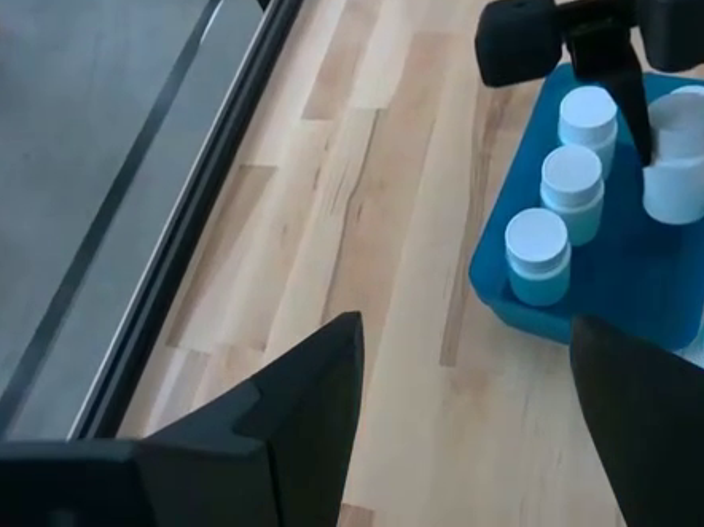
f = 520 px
the bottle @ (571, 167) side relative to gripper (left/right): Right
the teal basket @ (642, 266) side relative to gripper (left/right): Right
gripper advance to level with the teal basket @ (642, 266): 231 mm
